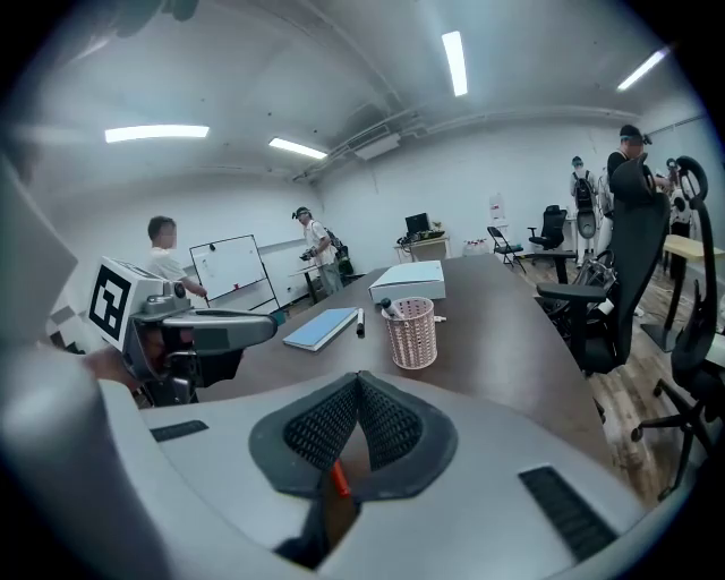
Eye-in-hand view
What's the range from the camera to the dark cap seen at <387, 307>, in meters? Reply in plain English.
Along the camera's viewing axis, the dark cap seen at <387, 307> is 0.24 meters out.

Could you check which is nearer to the camera, the spot at <290, 143> or the spot at <452, 370>? Reply in plain English.
When the spot at <290, 143> and the spot at <452, 370> are compared by distance to the camera, the closer is the spot at <452, 370>.

what is distance of the spot at <263, 283> to the camera
Report lengths in meters. Reply in plain English.
Measured from the camera, the spot at <263, 283> is 3.18 meters away.

Checking: how far is the spot at <411, 373> from my camera right now, in meters? Reply in plain English.
The camera sees the spot at <411, 373> at a depth of 0.26 meters.

I'm wondering how far the dark cap seen at <387, 307> is from the spot at <424, 184>. Report lengths in meters. Reply in plain English.
The distance from the spot at <424, 184> to the dark cap seen at <387, 307> is 3.90 meters.

